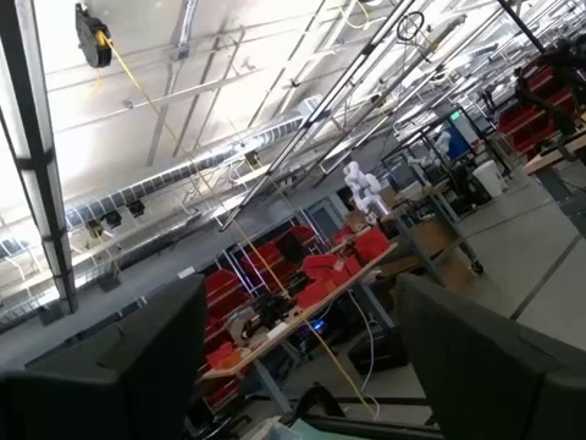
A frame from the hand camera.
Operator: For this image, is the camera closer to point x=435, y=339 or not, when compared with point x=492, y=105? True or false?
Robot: True
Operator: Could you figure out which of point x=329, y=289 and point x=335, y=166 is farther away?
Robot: Point x=335, y=166
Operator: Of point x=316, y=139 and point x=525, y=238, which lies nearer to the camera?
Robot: Point x=525, y=238
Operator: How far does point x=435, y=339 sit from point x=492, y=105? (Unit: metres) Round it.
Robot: Approximately 5.8 m
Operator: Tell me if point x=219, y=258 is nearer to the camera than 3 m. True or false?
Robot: False
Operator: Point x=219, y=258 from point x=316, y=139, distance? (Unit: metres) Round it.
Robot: Approximately 2.1 m
